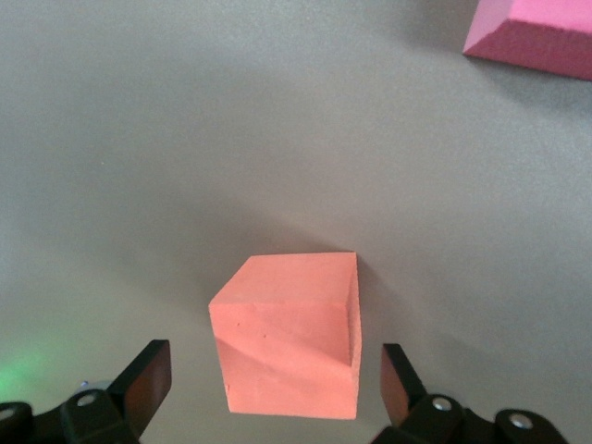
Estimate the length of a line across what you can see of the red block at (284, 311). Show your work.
Actual span ≈ 7.9 cm
Edges: (282, 254), (288, 414)
Span in pixels = √((288 − 282)² + (414 − 254)²) = 160 px
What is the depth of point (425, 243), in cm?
18.8
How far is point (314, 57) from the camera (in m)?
0.173
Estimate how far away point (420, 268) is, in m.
0.192
